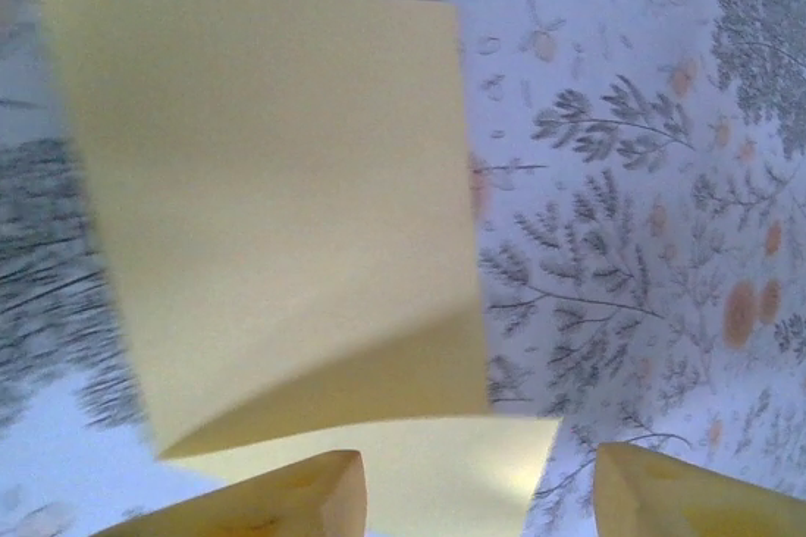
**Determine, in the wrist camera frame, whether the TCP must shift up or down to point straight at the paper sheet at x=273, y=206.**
up

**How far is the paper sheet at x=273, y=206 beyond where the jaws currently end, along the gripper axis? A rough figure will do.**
0.06 metres

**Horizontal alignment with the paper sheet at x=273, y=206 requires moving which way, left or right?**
left

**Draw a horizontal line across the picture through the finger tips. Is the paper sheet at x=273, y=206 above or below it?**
above

